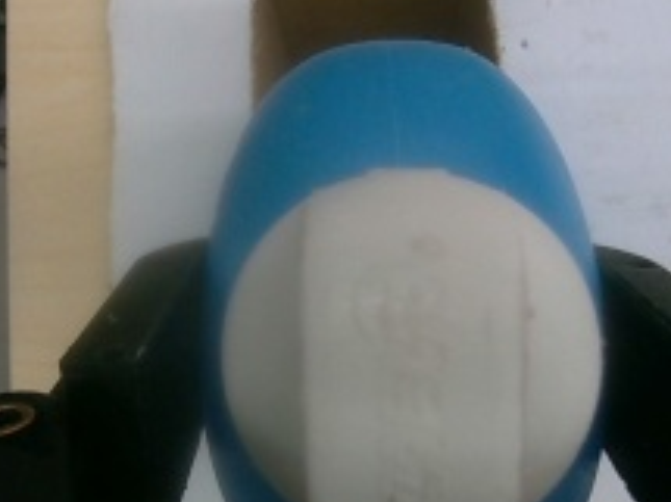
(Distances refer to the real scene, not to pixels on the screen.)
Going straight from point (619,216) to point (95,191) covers 345 mm.
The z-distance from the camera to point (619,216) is 419 mm.
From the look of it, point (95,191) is 467 mm from the camera.
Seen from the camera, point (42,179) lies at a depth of 475 mm.
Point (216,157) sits 452 mm from the camera.
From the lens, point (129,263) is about 450 mm away.
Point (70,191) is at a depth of 470 mm.
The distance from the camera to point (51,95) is 481 mm.
